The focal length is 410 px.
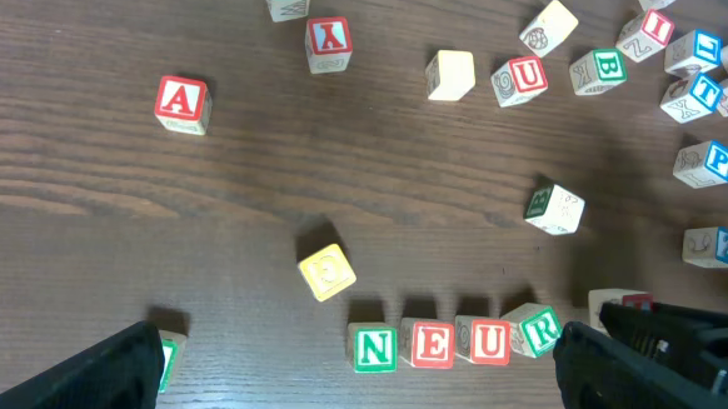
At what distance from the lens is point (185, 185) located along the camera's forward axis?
296mm

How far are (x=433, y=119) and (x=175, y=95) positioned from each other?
0.661 ft

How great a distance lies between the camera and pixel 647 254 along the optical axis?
0.371 metres

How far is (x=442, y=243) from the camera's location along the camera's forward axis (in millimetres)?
331

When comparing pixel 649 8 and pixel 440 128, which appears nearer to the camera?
pixel 440 128

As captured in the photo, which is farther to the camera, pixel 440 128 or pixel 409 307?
pixel 440 128

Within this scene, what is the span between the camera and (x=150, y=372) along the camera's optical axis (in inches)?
3.59

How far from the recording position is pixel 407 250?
1.063 ft

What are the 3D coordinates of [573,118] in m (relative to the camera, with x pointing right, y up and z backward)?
(0.193, 0.080, -0.377)

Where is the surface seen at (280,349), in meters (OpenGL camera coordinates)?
(-0.060, -0.105, -0.293)

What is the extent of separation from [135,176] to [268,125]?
4.06 inches

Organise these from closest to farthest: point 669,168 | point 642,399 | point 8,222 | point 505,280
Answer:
point 642,399
point 8,222
point 505,280
point 669,168

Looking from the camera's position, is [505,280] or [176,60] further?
[505,280]

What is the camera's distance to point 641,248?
0.371 m

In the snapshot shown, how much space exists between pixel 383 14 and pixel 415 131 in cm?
10.9

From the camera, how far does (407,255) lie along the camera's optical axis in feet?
1.062

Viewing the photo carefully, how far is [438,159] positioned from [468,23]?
0.440 feet

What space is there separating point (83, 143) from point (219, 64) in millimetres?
114

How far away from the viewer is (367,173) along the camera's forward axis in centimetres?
32.7

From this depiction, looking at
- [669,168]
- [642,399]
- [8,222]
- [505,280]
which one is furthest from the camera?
[669,168]

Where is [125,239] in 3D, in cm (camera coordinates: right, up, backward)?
(-16.9, -2.5, -28.2)

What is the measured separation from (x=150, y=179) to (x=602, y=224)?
37.8 centimetres

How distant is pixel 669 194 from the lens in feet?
1.267
